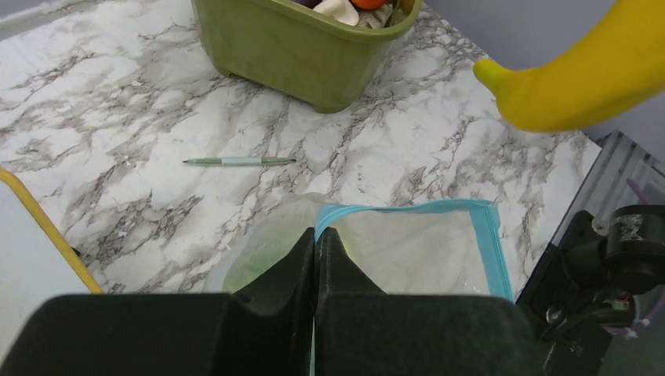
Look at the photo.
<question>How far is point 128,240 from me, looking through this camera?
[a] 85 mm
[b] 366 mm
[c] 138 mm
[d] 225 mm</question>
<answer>b</answer>
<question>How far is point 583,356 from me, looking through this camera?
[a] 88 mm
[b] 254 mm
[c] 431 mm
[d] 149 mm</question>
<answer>c</answer>
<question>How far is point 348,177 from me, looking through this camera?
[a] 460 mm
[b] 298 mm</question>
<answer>a</answer>
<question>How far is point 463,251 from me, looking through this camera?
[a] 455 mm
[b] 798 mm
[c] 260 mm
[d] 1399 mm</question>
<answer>a</answer>
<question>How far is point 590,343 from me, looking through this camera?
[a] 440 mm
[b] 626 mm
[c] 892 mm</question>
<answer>a</answer>
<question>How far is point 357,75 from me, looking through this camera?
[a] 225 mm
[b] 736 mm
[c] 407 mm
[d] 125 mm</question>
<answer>c</answer>
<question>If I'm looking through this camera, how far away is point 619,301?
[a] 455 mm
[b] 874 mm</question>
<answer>a</answer>
